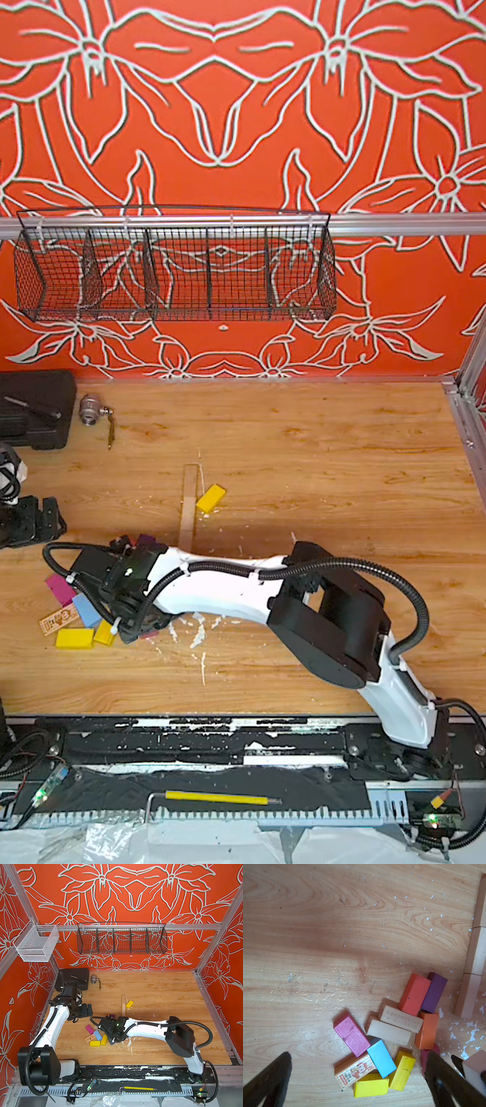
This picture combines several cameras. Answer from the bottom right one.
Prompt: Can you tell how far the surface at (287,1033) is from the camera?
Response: About 197 millimetres.

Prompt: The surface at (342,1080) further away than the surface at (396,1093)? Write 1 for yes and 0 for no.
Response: 0

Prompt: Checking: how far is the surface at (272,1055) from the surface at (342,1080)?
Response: 111 millimetres or so.

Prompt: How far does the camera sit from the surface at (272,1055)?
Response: The surface at (272,1055) sits about 196 millimetres away.

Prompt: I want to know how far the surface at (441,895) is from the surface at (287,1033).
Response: About 317 millimetres, straight-line.

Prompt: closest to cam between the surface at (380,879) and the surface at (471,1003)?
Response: The surface at (380,879), I think.

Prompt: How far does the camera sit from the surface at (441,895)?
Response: Roughly 225 millimetres from the viewpoint.

